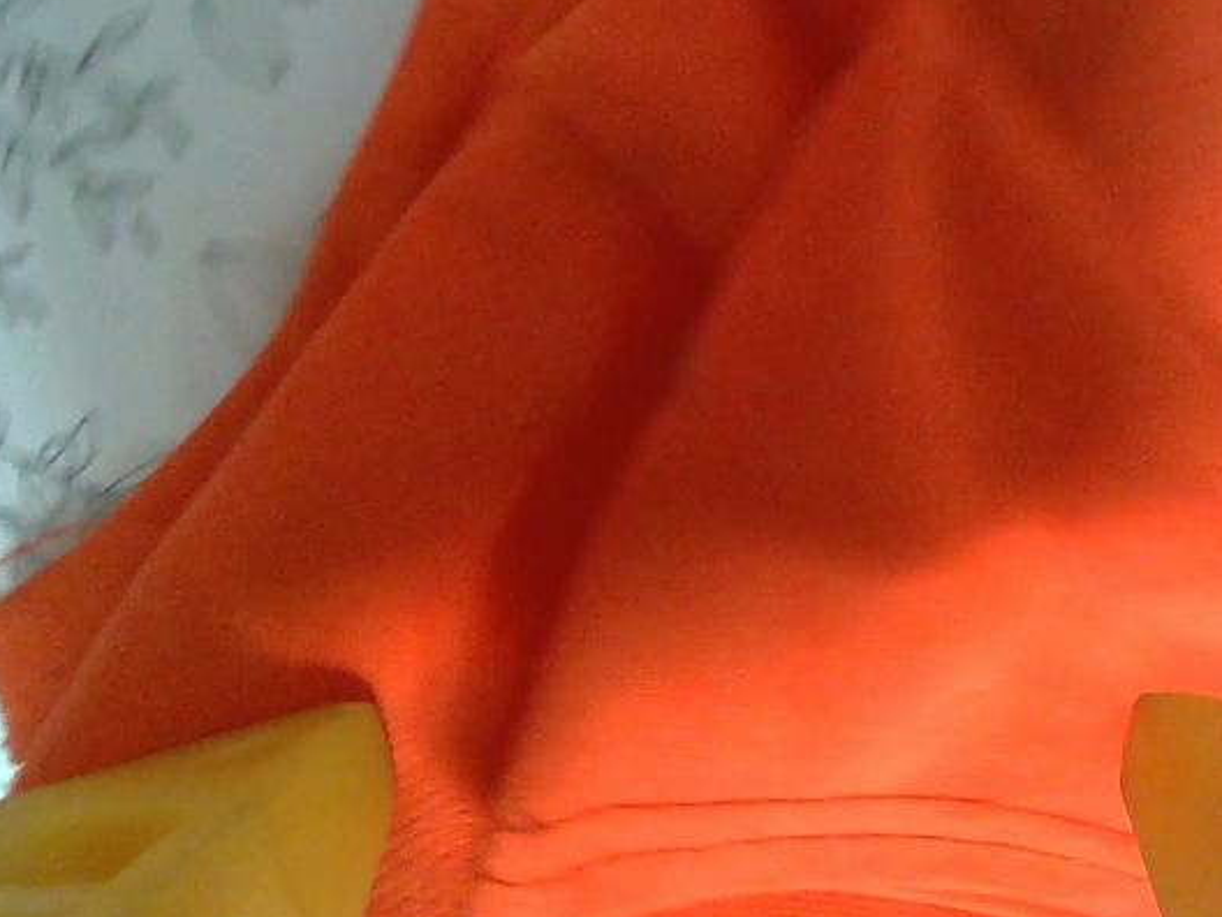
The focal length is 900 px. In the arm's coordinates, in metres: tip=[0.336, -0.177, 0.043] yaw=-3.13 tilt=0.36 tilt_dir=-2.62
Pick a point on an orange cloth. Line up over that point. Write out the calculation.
Orange cloth: at (760, 429)
Where the gripper would land: (733, 696)
Offset right in the picture ≈ 0.004 m
Offset up in the picture ≈ 0.030 m
Picture right, in the arm's axes = (cos(yaw), sin(yaw)) = (cos(-3.13), sin(-3.13)) = (-1.000, -0.012)
Picture up, in the arm's axes = (-sin(yaw), cos(yaw)) = (0.012, -1.000)
Move = offset right × picture right + offset up × picture up = 0.004 × (-1.000, -0.012) + 0.030 × (0.012, -1.000) = (-0.004, -0.030) m
Target = tip + move = (0.336, -0.177) + (-0.004, -0.030) = (0.332, -0.207) m
Distance to move = √((-0.004)² + (-0.030)²) = 0.030 m
Already lined up (within 0.02 m)? 0.030 ≥ 0.02, so no
